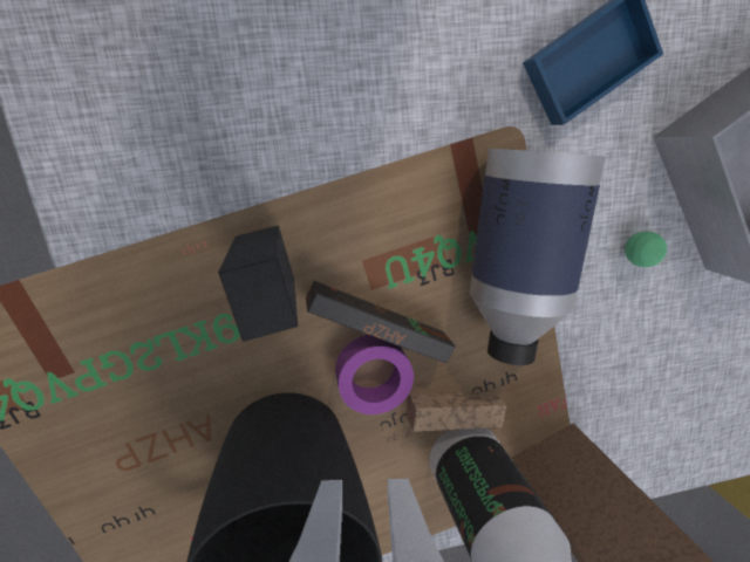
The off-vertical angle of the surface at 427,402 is 1°.
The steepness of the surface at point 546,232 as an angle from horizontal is 17°.
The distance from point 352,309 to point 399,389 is 0.069 m.
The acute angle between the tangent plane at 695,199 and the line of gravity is 0°.
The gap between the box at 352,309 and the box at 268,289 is 0.011 m.
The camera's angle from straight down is 21°.
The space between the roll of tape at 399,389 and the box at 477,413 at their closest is 0.012 m.
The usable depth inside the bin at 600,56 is 0.011 m.
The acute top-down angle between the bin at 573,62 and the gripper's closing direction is 34°.
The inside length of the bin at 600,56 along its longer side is 0.067 m.
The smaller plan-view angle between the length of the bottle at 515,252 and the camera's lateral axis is 86°.
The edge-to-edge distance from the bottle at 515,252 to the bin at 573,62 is 0.016 m.
